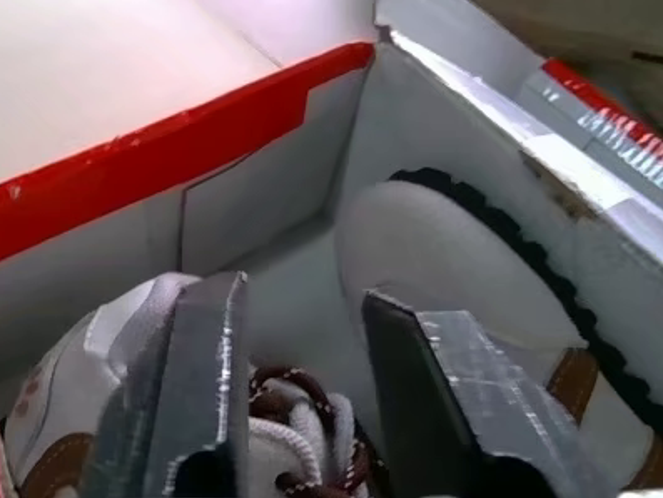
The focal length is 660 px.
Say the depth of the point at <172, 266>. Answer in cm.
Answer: Its depth is about 18 cm.
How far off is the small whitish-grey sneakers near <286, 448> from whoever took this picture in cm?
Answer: Depth: 13 cm.
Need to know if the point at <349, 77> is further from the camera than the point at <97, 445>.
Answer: yes
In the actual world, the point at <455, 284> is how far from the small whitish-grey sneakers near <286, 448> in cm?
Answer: Looks like 6 cm.
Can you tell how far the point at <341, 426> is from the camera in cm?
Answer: Roughly 15 cm.
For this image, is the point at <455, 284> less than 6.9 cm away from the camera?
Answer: no
